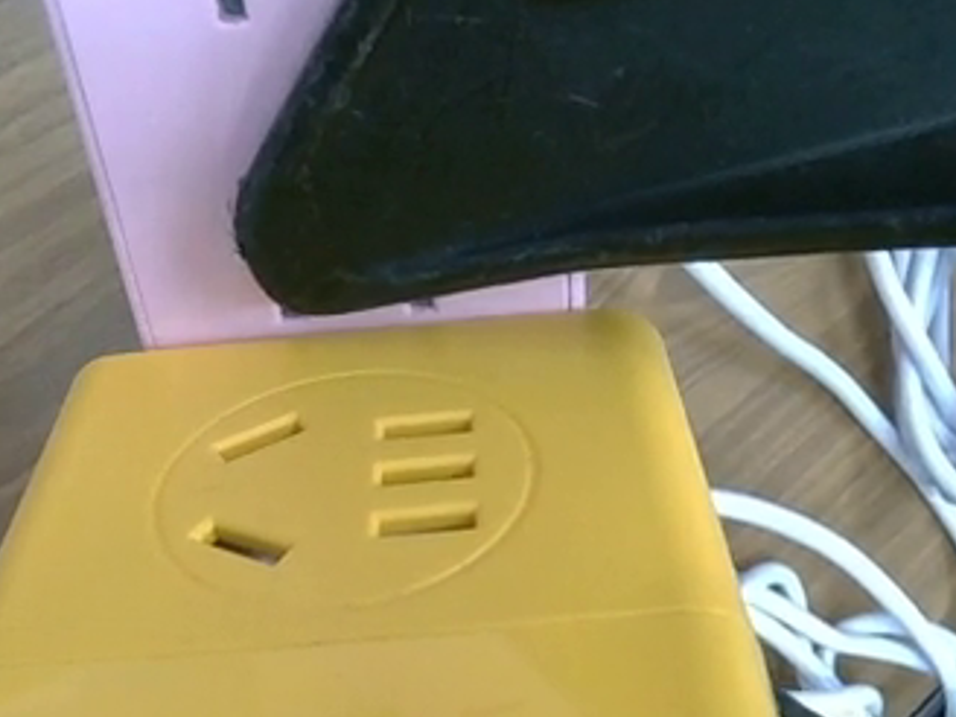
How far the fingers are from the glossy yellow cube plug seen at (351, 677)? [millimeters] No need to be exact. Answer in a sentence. Measured from the fingertips, the glossy yellow cube plug seen at (351, 677) is 71 mm away.
